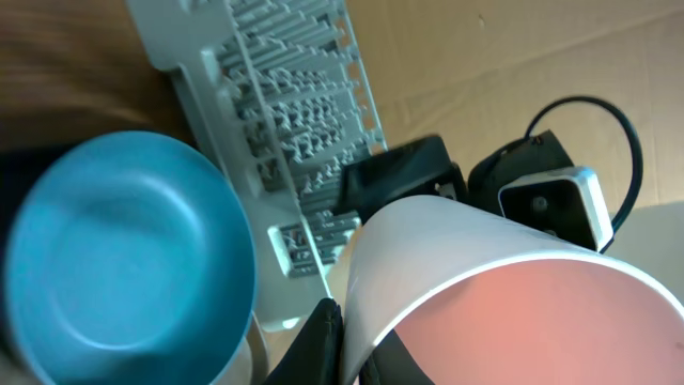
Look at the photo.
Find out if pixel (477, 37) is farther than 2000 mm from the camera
No
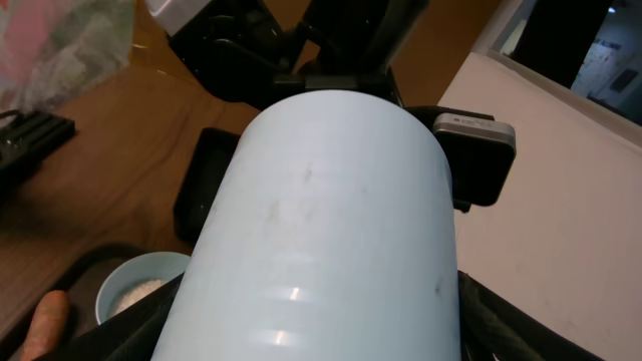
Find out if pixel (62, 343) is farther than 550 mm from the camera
No
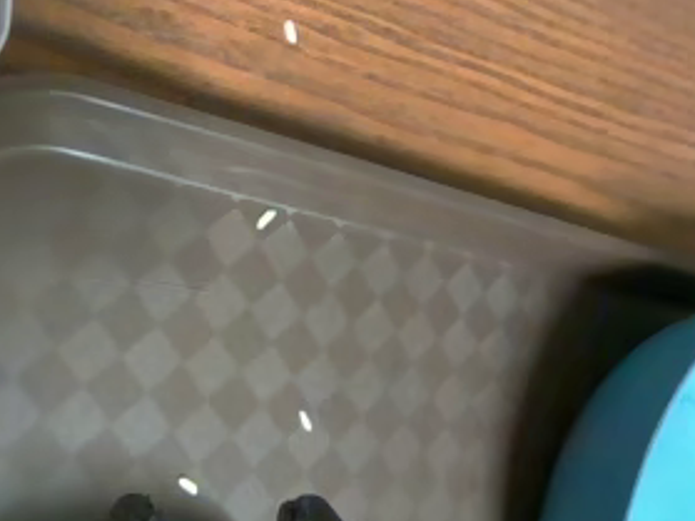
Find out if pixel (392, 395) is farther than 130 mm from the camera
Yes
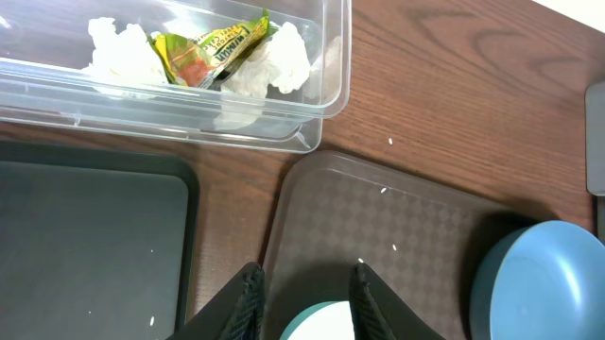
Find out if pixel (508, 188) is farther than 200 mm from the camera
Yes
